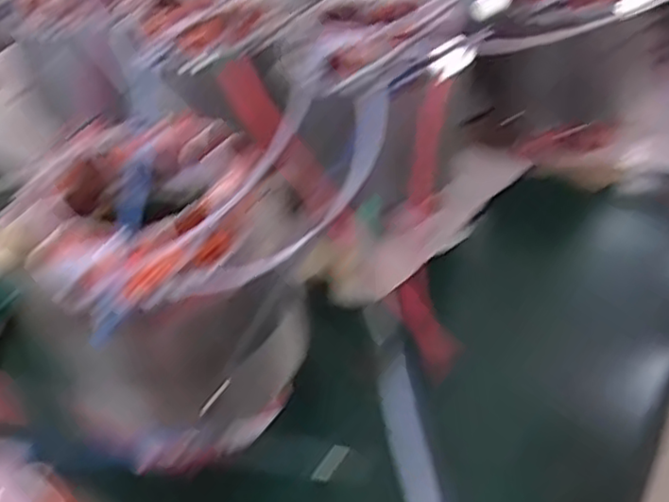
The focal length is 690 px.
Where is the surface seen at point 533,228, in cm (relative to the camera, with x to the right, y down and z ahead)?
(18.5, -2.1, 64.4)

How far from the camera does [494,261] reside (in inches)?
25.06

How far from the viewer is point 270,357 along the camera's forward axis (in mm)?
463

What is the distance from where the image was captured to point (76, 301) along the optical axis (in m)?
0.363

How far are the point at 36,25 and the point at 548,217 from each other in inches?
22.56

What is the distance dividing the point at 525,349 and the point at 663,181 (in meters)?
0.229

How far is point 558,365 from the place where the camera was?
0.576 metres

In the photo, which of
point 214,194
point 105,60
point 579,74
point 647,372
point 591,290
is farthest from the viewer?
point 105,60

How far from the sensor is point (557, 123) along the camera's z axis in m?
0.734

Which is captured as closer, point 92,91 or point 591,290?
point 591,290

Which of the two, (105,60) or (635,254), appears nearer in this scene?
(635,254)

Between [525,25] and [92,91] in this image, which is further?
[92,91]

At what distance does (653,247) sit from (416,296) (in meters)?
0.250

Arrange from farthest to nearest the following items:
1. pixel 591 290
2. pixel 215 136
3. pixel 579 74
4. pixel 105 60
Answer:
1. pixel 105 60
2. pixel 579 74
3. pixel 591 290
4. pixel 215 136

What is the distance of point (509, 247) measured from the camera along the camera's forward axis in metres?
0.641

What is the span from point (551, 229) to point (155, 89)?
0.385 m

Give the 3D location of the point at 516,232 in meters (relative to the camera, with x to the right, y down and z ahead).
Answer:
(0.169, -0.018, 0.645)

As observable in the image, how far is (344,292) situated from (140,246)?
0.266m

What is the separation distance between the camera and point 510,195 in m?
0.660

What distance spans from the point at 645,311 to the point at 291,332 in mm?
302

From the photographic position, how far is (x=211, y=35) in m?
0.610

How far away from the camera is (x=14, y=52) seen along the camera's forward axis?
76.7cm

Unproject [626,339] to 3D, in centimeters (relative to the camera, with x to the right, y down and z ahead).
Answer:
(23.7, 7.2, 56.2)
